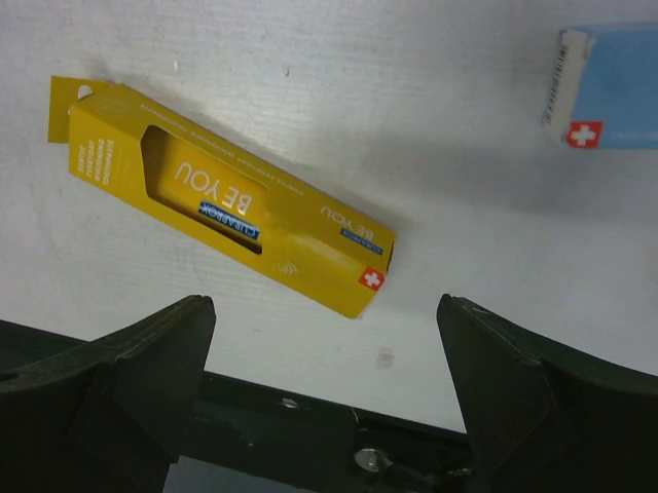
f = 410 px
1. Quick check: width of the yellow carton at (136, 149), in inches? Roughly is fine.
2 inches
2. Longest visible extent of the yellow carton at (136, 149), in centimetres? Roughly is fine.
17 centimetres
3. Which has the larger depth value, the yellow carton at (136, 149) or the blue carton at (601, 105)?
the yellow carton
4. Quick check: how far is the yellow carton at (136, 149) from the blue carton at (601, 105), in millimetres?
180 millimetres
